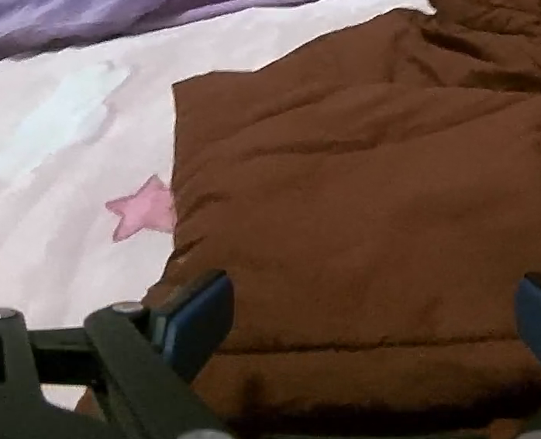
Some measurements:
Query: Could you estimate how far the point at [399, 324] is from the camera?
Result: 17.1 centimeters
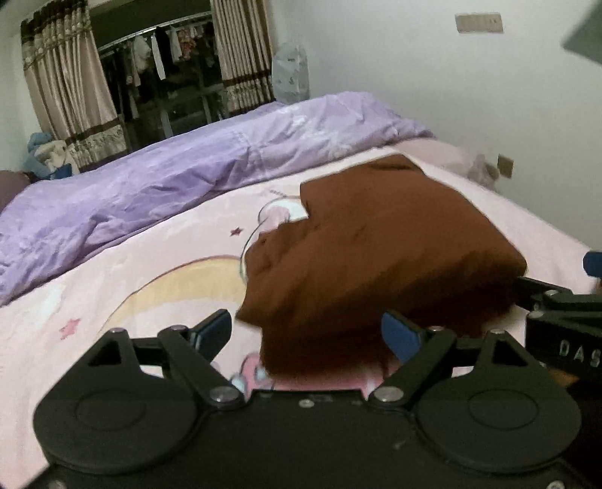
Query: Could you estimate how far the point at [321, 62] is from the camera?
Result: 195.1 centimeters
